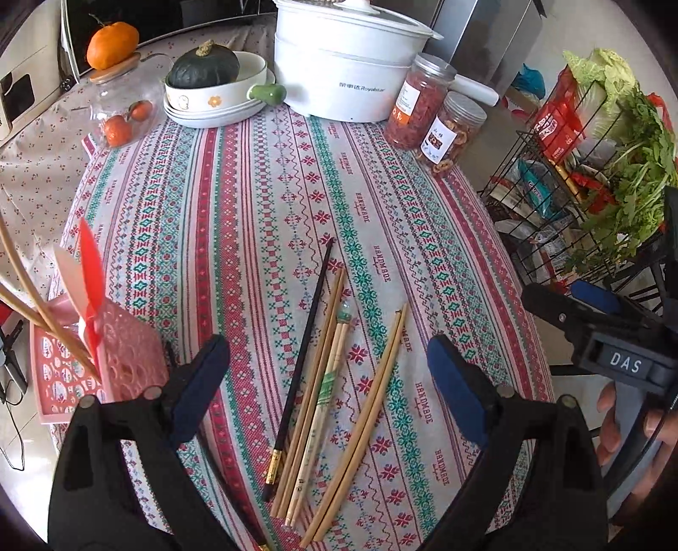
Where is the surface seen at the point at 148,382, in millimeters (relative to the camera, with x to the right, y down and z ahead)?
(-122, 78, 134)

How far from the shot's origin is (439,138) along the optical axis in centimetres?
28.2

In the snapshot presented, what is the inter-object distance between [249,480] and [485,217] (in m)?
0.410

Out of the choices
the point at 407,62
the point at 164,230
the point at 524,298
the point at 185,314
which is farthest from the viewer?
the point at 407,62

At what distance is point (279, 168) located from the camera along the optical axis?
288 millimetres

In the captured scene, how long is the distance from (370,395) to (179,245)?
22.0 centimetres

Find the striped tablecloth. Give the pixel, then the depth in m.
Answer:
[254, 204], 0.260 m

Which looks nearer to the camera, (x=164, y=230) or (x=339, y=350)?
(x=339, y=350)

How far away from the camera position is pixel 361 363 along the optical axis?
0.207 m

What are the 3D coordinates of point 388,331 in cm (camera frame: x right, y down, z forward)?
(5.5, 5.8, 22.5)

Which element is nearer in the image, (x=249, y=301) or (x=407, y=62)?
(x=249, y=301)

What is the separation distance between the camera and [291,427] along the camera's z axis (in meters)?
0.175

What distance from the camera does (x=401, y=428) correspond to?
184 mm

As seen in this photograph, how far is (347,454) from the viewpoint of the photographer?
0.547 feet

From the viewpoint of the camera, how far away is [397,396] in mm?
196

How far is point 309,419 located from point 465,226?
283mm

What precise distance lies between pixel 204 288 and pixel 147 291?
59 millimetres

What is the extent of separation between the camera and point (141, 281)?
204 mm
